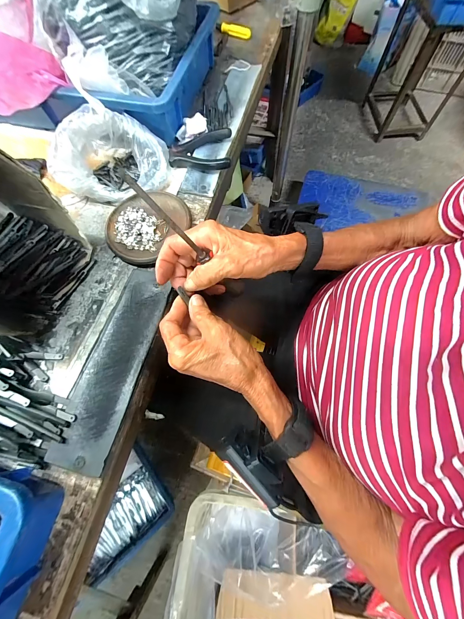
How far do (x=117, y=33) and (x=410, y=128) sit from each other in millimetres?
1439

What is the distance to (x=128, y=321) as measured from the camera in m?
0.290

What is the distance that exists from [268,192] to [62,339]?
1.216 metres

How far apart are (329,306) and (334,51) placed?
2.312 meters

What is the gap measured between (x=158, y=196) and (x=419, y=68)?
145.8cm

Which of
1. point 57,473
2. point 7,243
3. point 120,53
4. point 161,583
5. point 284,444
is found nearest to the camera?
point 284,444

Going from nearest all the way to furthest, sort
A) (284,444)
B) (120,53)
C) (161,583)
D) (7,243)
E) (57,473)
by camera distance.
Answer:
(284,444) → (57,473) → (7,243) → (120,53) → (161,583)

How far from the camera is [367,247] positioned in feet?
0.969

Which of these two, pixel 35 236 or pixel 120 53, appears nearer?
pixel 35 236

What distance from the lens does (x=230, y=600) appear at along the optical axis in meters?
0.524

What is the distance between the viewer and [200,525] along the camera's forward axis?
46.9 cm

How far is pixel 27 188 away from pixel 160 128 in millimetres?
214

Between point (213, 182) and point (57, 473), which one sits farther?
point (213, 182)

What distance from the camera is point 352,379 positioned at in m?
0.242

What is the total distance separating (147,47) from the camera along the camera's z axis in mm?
359

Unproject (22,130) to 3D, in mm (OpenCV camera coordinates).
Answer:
(-360, -307, 430)

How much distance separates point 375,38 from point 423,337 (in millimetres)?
1962

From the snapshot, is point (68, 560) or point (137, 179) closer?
point (68, 560)

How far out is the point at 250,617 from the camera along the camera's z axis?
0.511 m

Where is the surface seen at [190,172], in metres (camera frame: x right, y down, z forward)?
(-0.063, -0.207, 0.375)

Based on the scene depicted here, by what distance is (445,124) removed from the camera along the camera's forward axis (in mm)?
1404

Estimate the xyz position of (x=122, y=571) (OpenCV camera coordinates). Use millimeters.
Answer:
(-290, 693, 685)

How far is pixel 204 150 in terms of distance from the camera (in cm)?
39.0
